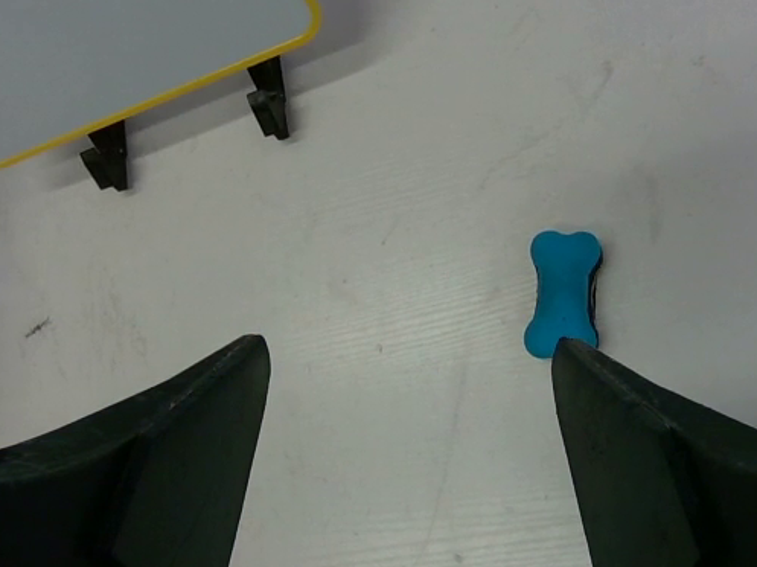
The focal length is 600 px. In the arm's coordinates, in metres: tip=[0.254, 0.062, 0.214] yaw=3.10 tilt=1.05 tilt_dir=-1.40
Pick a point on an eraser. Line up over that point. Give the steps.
Eraser: at (564, 293)
Where the gripper would land: (526, 343)
Offset right in the image ≈ 0.022 m
Offset up in the image ≈ 0.027 m
Image right, in the arm's axes = (cos(yaw), sin(yaw)) = (cos(3.10), sin(3.10)) = (-0.999, 0.042)
Image up, in the arm's axes = (-sin(yaw), cos(yaw)) = (-0.042, -0.999)
Move = offset right × image right + offset up × image up = 0.022 × (-0.999, 0.042) + 0.027 × (-0.042, -0.999) = (-0.023, -0.026) m
Target = tip + move = (0.254, 0.062) + (-0.023, -0.026) = (0.231, 0.036) m
Length of the move = √((-0.023)² + (-0.026)²) = 0.035 m
Lined up before moving (within 0.02 m)? 0.035 ≥ 0.02, so no
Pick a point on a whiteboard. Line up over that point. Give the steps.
Whiteboard: at (95, 14)
Where the gripper would land: (526, 343)
Offset right in the image ≈ -0.263 m
Offset up in the image ≈ 0.212 m
Image right, in the arm's axes = (cos(yaw), sin(yaw)) = (cos(3.10), sin(3.10)) = (-0.999, 0.042)
Image up, in the arm's axes = (-sin(yaw), cos(yaw)) = (-0.042, -0.999)
Move = offset right × image right + offset up × image up = -0.263 × (-0.999, 0.042) + 0.212 × (-0.042, -0.999) = (0.254, -0.223) m
Target = tip + move = (0.254, 0.062) + (0.254, -0.223) = (0.508, -0.161) m
Length of the move = √(0.254² + (-0.223)²) = 0.338 m
Lined up before moving (within 0.02 m)? 0.338 ≥ 0.02, so no
